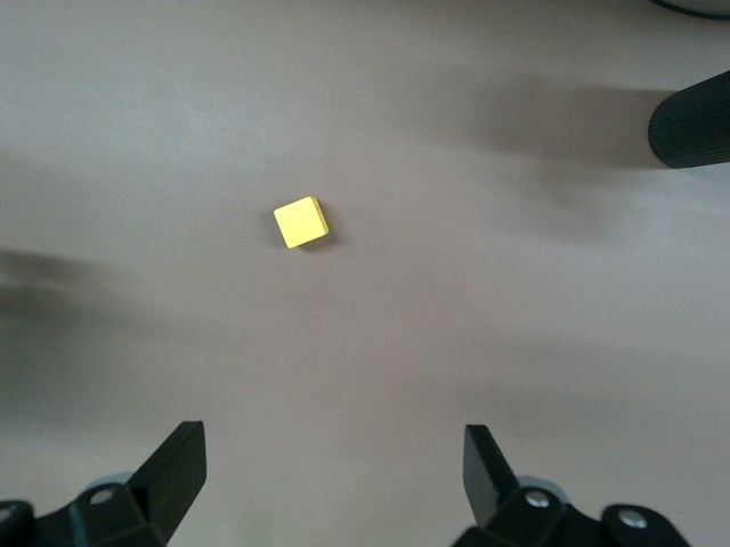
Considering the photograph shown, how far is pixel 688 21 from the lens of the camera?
20.94 inches

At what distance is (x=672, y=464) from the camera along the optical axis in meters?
0.613

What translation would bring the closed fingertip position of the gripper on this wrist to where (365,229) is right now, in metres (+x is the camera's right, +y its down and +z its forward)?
(0.008, -0.119, 0.413)

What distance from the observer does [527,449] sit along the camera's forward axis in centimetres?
61.5

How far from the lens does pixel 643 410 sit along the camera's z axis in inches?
23.76

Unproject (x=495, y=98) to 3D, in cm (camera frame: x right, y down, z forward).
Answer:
(16.0, -22.1, 55.0)

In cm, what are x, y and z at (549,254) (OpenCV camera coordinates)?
(23.7, -2.7, 57.6)

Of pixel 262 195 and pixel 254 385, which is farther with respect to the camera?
pixel 254 385

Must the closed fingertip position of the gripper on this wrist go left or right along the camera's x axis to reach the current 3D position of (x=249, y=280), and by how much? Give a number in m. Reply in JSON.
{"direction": "left", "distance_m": 0.148}

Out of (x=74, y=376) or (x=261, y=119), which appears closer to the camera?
(x=261, y=119)

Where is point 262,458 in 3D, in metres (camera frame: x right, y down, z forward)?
(-0.150, 0.262, 0.628)

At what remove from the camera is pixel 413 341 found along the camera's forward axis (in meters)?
0.597

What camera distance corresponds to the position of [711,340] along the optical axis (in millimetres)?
588

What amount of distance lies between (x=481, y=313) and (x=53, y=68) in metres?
0.637

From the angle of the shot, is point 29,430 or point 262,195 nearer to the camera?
point 262,195

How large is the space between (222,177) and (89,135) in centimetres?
18.2

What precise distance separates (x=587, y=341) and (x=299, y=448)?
0.425 meters

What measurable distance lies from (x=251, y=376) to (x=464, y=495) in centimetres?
34.7

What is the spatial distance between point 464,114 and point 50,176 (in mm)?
545

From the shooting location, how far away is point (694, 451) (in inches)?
24.02

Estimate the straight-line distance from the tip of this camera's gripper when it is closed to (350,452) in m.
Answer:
0.498

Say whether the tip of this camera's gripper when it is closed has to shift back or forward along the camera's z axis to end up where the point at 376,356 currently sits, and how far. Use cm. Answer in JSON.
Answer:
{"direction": "forward", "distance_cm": 43.8}

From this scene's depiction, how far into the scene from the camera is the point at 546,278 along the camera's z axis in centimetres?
58.1

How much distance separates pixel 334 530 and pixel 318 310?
33.1 centimetres

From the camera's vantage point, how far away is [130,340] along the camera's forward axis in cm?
60.7
